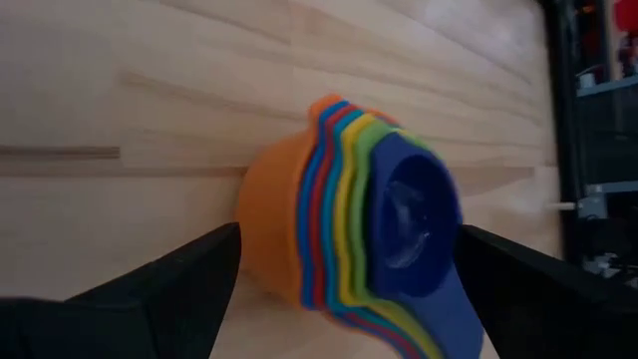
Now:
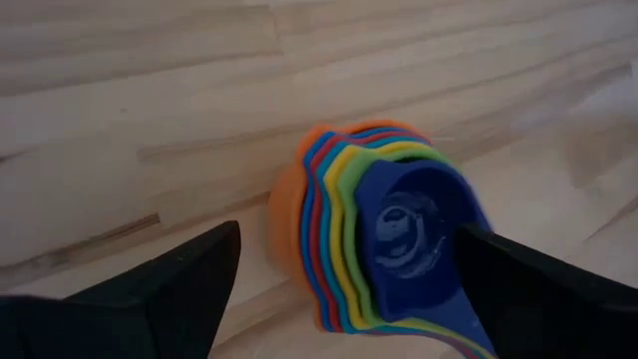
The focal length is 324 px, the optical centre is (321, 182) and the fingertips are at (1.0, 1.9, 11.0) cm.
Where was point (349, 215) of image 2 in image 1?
[361, 175]
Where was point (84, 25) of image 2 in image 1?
out of view
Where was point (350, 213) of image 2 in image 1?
[362, 174]
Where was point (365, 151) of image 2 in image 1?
[381, 122]
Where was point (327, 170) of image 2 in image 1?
[346, 127]
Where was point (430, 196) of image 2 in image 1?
[419, 192]
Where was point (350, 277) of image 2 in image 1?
[349, 241]
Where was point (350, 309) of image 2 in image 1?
[341, 279]
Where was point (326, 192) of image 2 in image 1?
[340, 148]
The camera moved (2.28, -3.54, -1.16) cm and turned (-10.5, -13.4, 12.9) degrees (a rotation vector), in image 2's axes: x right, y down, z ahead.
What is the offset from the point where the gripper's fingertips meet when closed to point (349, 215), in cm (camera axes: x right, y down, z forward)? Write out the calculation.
In image 1: (361, 175)
Lens distortion: small
Without the rotation = (361, 175) rotated by (10.5, 13.4, -12.9) degrees = (433, 94)
Shift in y = 94 - 215 = -121 px
Pixels from centre = 94 - 182 = -88 px
Depth = (focal length * move down - pixels from centre * move ahead) / shift = (324 * (-3.54) - (-88) * (-1.16)) / (-121) = (-1146.96 - 102.08) / (-121) = -1249.04 / (-121) = 10.3 cm
Right of the camera = (x - centre x) * depth / focal length = (349 - 321) * 10.3 / 324 = 0.9 cm
Down from the camera = (y - centre y) * depth / focal length = (215 - 182) * 10.3 / 324 = 1.0 cm
Offset = (right, down, depth) - fingertips = (0.9, 1.0, 10.3) - (1.0, 1.9, 11.0) = (-0.1, -0.9, -0.7) cm
If I closed now, would that point be between the fingertips? maybe
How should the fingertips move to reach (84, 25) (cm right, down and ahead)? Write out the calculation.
In image 1: out of view, so can't triangulate
Depth by eye ≈ 13.2 cm
Right of the camera ≈ -9.8 cm
Down from the camera ≈ -6.5 cm
Offset = (right, down, depth) - fingertips = (-9.8, -6.5, 13.2) - (1.0, 1.9, 11.0) = (-10.8, -8.4, 2.2) cm
If I closed now, would that point be between the fingertips? no
